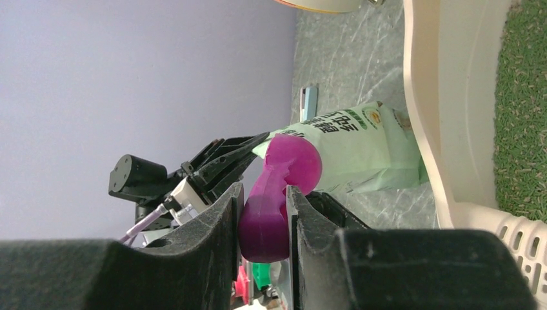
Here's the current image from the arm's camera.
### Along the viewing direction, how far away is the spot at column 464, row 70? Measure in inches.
Depth: 13 inches.

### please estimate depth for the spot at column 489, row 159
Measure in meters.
About 0.33 meters.

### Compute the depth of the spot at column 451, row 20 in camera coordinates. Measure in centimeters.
Depth: 31 centimeters.

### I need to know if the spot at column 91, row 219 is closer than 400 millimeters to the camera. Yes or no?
no

